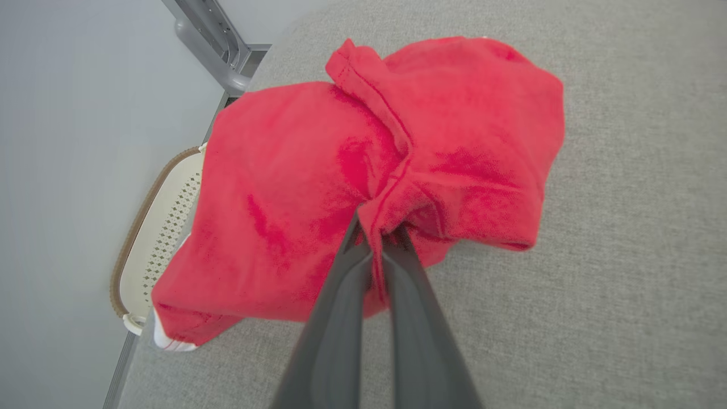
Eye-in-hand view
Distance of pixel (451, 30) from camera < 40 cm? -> yes
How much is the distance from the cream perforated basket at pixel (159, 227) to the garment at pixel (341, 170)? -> ~51.9 cm
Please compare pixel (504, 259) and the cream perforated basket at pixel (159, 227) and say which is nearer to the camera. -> pixel (504, 259)
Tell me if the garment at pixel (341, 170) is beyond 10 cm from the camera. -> yes
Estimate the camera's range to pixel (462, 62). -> ~13.7 cm
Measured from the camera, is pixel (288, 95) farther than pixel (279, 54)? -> no
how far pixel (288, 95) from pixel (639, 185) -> ~21.2 cm
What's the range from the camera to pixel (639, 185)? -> ~14.5 cm
